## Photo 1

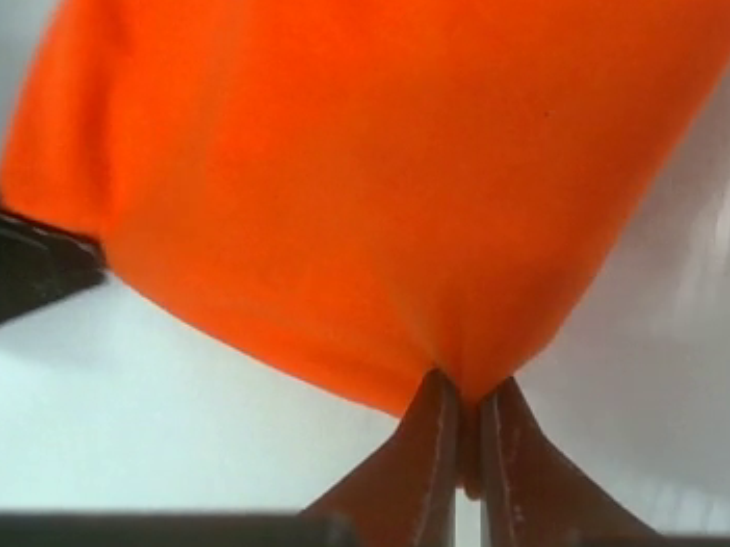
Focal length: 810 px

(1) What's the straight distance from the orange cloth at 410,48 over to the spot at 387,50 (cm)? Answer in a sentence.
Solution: It comes to 0.6 centimeters.
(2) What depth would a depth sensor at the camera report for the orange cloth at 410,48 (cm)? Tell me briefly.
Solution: Looks like 18.6 centimeters.
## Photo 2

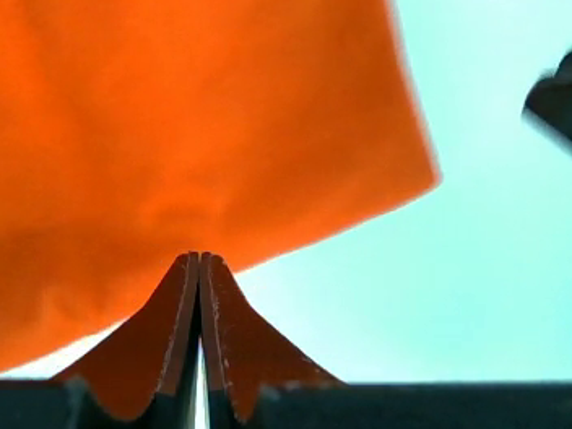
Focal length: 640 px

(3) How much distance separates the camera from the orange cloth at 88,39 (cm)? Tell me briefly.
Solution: Estimated at 17.2 centimeters.
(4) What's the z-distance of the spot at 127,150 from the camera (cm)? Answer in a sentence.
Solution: It's 18.4 centimeters away.
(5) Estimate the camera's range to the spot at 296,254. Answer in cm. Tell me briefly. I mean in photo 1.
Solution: Roughly 20.5 centimeters.
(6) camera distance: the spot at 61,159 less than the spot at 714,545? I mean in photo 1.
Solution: no
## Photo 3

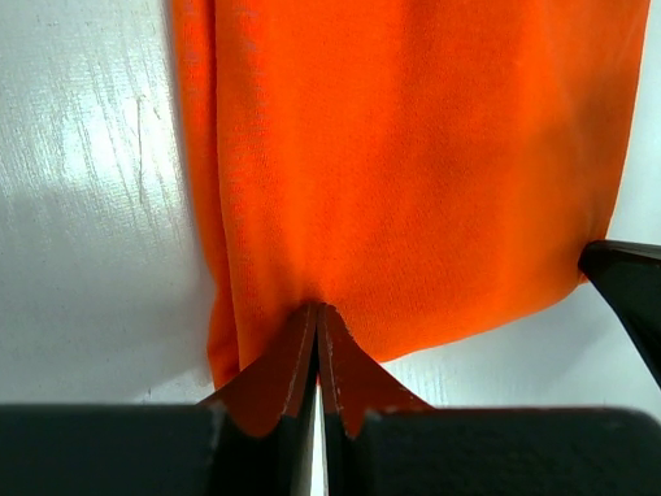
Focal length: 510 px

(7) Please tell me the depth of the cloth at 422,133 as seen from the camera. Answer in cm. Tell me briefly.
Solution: Looks like 15.3 centimeters.
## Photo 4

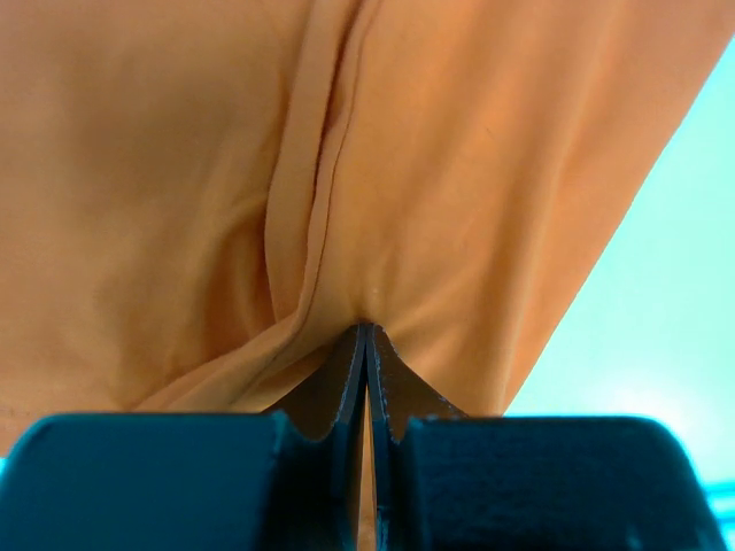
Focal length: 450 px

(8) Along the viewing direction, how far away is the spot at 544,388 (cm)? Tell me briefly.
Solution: Close to 16.6 centimeters.
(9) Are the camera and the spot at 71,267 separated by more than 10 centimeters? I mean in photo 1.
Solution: yes
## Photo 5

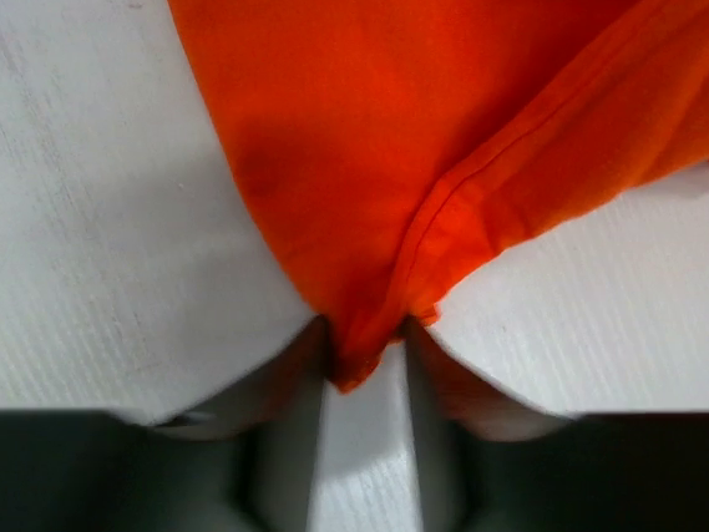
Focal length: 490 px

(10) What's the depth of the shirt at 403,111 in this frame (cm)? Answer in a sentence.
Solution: It's 14.3 centimeters away.
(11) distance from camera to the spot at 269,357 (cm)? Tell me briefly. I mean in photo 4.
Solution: Somewhere near 13.5 centimeters.
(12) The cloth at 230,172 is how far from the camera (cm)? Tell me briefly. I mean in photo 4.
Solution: 12.5 centimeters from the camera.
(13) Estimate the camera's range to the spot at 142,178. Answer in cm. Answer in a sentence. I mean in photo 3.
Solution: Its depth is about 11.7 centimeters.
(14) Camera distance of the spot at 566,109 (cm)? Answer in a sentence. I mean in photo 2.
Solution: It's roughly 16.3 centimeters from the lens.
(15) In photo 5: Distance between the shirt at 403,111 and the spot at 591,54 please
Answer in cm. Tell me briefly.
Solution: Best guess: 5.4 centimeters.
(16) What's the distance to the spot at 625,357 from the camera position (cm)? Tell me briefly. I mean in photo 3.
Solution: Roughly 28.1 centimeters.
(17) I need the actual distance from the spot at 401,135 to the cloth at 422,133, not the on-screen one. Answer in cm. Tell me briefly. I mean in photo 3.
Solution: Approximately 0.7 centimeters.
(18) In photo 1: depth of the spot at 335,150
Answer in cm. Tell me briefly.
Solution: Looks like 19.7 centimeters.
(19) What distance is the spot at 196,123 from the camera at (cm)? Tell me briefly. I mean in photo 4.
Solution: Maybe 12.0 centimeters.
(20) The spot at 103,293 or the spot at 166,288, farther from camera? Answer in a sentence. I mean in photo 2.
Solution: That's the spot at 103,293.
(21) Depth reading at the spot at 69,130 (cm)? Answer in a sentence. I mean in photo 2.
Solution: The camera is 17.9 centimeters from the spot at 69,130.
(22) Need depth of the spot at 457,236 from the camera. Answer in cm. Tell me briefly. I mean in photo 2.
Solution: Roughly 29.4 centimeters from the viewpoint.
